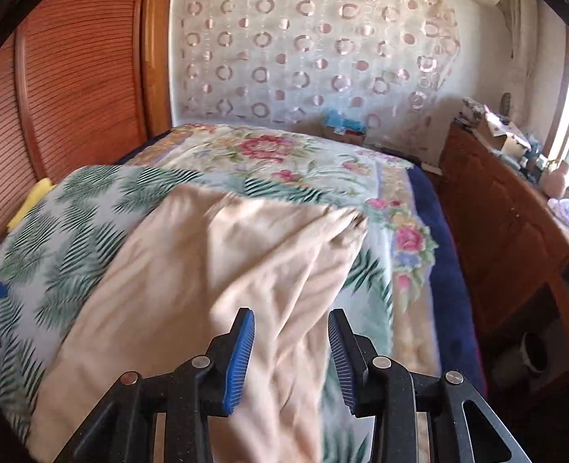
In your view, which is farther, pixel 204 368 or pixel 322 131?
pixel 322 131

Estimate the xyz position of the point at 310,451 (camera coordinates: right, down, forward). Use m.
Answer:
(0.015, 0.129, 0.104)

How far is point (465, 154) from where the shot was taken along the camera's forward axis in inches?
53.21

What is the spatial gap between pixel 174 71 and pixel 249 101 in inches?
30.44

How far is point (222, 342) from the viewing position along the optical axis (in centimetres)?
8.5

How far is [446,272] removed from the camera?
0.60m

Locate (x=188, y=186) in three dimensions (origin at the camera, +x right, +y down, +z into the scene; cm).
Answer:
(-11.8, -5.7, 28.8)

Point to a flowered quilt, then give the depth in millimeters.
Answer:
(273, 152), 1099 millimeters

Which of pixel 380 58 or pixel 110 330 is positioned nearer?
pixel 110 330

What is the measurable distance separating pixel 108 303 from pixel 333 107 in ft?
6.25

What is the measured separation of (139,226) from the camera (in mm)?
243

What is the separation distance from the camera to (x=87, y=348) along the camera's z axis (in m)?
0.14

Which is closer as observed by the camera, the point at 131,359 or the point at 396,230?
the point at 131,359

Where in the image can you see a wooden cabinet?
(514, 220)

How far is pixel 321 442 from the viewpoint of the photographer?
110 millimetres

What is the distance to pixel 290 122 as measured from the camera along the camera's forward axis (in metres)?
1.84

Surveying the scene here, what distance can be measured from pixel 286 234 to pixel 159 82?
7.333 ft

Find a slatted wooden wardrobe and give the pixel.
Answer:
[52, 79]

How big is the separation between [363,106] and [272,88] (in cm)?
69.5

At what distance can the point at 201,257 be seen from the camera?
0.21 m
